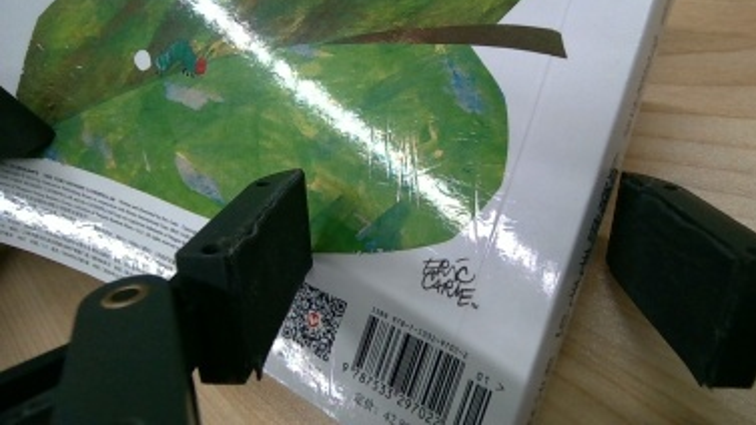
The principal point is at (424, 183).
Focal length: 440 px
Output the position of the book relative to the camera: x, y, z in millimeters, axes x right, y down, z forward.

(0, -24, 91)

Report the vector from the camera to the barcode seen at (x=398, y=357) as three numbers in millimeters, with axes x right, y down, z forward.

(-5, 33, 82)

